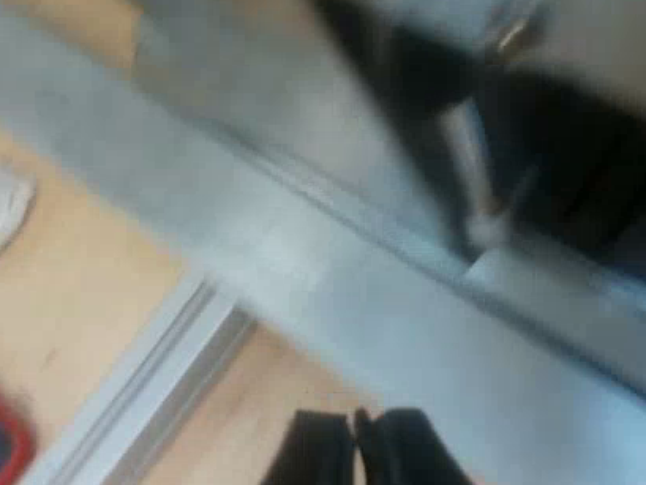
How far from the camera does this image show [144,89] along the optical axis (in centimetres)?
39.6

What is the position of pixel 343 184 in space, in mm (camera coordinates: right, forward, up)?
(8, 356, 22)

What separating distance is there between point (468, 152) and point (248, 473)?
0.580 ft

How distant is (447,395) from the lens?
317 mm

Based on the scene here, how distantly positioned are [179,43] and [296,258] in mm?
93

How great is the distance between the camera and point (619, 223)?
319 millimetres

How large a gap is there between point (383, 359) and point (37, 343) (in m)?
0.175

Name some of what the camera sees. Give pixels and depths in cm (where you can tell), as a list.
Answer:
- flat aluminium rail [119, 417]: 37.3 cm
- brushed-steel espresso machine [324, 101]

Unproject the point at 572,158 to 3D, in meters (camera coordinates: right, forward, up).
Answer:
(0.086, 0.332, 0.029)

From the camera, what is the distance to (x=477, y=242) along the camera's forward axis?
331 mm

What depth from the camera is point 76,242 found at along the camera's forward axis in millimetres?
435

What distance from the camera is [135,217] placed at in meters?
0.376

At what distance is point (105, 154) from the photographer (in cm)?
39.0

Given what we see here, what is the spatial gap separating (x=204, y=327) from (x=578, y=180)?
15.1 cm

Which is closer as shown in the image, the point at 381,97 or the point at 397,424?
the point at 397,424

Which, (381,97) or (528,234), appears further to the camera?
(528,234)

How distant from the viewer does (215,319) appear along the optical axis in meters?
0.373

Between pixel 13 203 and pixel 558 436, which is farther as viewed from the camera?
pixel 13 203
